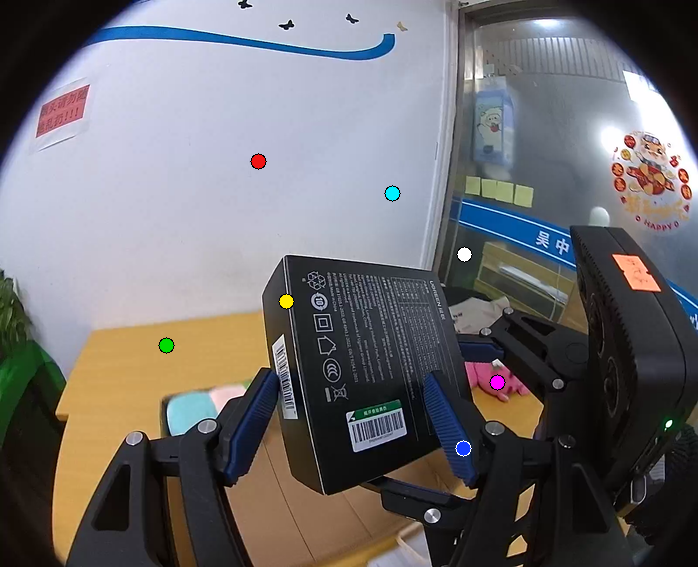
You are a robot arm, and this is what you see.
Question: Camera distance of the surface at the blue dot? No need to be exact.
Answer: Around 69 mm.

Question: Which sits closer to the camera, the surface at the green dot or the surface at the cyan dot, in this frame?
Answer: The surface at the green dot.

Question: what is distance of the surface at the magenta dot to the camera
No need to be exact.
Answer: Around 547 mm.

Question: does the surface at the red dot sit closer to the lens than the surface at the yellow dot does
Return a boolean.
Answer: False

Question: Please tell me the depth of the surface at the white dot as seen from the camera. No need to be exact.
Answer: Around 1034 mm.

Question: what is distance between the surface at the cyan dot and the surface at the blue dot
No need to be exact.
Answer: Around 939 mm.

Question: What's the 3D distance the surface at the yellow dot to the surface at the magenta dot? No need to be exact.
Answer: Around 610 mm.

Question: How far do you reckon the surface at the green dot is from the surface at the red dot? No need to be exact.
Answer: Around 589 mm.

